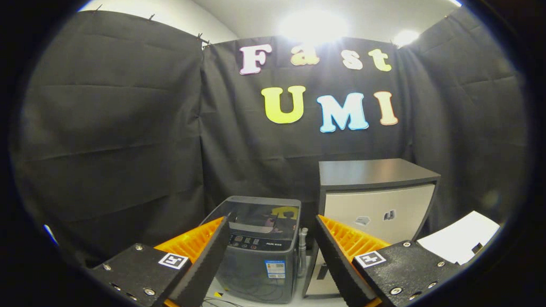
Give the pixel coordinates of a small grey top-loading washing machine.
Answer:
[261,254]

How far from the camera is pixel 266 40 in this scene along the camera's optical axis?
64.2 centimetres

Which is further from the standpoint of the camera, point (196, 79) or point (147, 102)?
point (196, 79)

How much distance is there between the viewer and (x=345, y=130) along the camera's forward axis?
2.132ft

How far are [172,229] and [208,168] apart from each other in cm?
34.8

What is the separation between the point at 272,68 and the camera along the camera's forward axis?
2.156 feet

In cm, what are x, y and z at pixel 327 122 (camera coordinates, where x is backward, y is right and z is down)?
(-65.7, 21.6, -13.9)

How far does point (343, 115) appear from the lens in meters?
0.65

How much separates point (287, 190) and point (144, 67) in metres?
0.84

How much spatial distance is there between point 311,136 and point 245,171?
0.985ft

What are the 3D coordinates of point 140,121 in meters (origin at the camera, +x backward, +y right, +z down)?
(-0.505, -0.499, -0.133)

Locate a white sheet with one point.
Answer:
(462, 239)

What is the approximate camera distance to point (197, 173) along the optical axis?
66.1cm

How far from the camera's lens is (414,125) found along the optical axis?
60.6 centimetres

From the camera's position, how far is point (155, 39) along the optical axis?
481 millimetres

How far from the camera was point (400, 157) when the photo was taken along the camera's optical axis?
61.5 centimetres

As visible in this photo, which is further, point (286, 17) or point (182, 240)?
point (286, 17)

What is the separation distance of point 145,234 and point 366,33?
4.950 feet

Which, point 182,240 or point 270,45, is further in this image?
point 270,45
